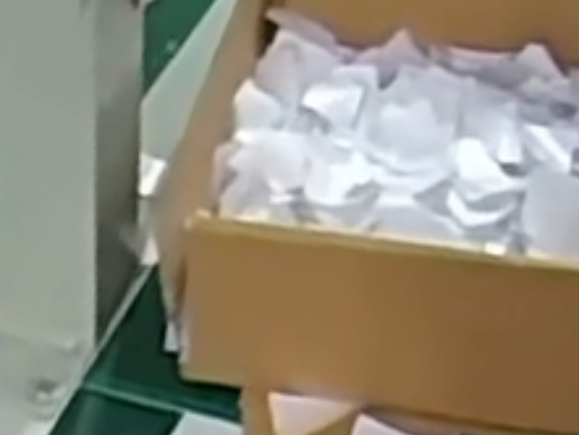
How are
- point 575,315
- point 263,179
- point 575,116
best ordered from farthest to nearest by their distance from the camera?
point 575,116
point 263,179
point 575,315

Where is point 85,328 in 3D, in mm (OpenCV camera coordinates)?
(-65, 35, 529)

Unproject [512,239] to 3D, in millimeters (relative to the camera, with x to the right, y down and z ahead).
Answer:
(76, 8, 557)

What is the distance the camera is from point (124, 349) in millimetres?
537

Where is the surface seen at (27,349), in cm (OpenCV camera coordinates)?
(-8.3, 4.2, 53.0)

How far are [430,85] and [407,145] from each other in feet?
0.15

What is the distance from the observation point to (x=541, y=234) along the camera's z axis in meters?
0.56

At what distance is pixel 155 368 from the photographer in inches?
20.88

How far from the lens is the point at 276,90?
2.008 ft

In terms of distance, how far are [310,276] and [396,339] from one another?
35mm

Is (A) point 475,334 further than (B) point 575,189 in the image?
No

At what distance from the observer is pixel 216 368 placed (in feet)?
1.70

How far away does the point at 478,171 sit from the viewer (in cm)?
57.3

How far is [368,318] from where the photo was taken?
0.49 meters

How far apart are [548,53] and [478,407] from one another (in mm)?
180

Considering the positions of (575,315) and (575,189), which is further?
(575,189)

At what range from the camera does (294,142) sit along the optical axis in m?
0.57

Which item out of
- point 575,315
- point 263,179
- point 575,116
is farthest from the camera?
point 575,116

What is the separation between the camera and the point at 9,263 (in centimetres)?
52.7

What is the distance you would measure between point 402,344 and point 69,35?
13.5cm

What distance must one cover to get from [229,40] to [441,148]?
0.292 ft

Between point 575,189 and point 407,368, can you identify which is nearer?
point 407,368

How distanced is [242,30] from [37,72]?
5.35 inches
